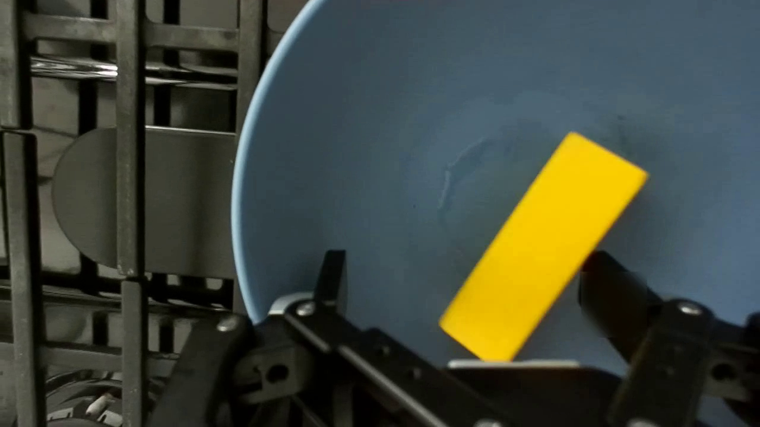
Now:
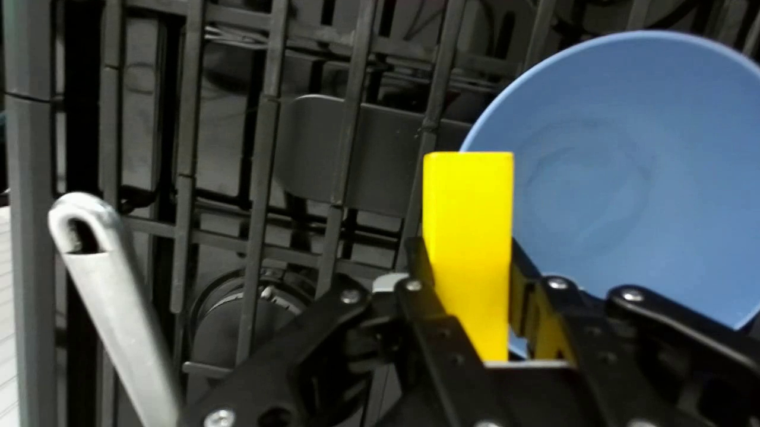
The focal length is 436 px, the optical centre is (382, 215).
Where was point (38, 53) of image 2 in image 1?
out of view
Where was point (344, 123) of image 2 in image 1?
[121, 154]
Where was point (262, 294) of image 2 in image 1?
[88, 410]
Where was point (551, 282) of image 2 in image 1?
on the gripper
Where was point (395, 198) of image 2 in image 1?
hidden
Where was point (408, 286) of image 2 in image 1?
on the gripper
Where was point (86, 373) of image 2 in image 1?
out of view
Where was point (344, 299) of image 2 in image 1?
on the gripper
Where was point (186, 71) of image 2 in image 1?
out of view
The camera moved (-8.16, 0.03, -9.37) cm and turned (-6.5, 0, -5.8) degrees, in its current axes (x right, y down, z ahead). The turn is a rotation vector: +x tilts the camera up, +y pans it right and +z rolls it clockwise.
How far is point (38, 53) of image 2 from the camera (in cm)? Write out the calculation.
Same point in image 1: out of view, so can't triangulate
Depth by eye ≈ 27.8 cm
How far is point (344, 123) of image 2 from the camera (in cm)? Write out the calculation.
Same point in image 1: (121, 154)
Lens distortion: small
Corrected for the turn = (121, 154) rotated by (6.5, 0, 5.8) degrees = (124, 76)
Parallax in x = 124 - 344 = -220 px
Pixels from centre = 124 - 382 = -258 px
Depth = (focal length × move right - pixels from centre × move ahead) / parallax = (436 × (-8.16) - (-258) × (-9.37)) / (-220) = (-3557.76 - 2417.46) / (-220) = -5975.22 / (-220) = 27.2 cm
